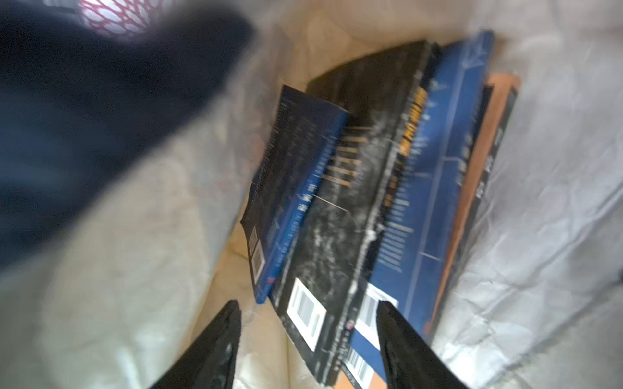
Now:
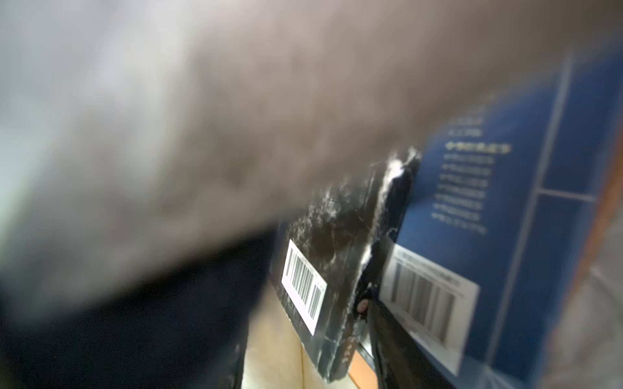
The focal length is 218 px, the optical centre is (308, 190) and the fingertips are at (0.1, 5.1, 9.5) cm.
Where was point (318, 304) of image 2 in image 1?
[317, 326]
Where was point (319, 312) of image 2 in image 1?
[319, 332]
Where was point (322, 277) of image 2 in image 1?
[322, 305]
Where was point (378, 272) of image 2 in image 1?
[358, 300]
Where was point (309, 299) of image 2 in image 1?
[310, 323]
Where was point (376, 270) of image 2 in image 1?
[357, 299]
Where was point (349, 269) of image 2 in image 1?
[342, 298]
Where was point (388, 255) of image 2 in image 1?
[361, 291]
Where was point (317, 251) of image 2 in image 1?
[319, 286]
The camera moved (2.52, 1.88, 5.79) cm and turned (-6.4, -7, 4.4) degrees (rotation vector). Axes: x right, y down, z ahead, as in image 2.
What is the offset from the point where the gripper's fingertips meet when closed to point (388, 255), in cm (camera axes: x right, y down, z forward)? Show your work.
Match in image 1: (361, 291)
Lens distortion: small
With the camera's turn undone = (361, 291) rotated by (6.4, 7, -4.4) degrees = (394, 261)
Disparity in x = 394 − 388 = 6 px, too small to triangulate
Depth by eye ≈ 8.6 cm
Right of the camera ≈ 3.1 cm
Down from the camera ≈ 2.4 cm
Offset = (right, down, depth) − fingertips = (3.1, 2.4, 8.6) − (0.1, 5.1, 9.5) = (3.0, -2.7, -0.9) cm
Between the fingers? no
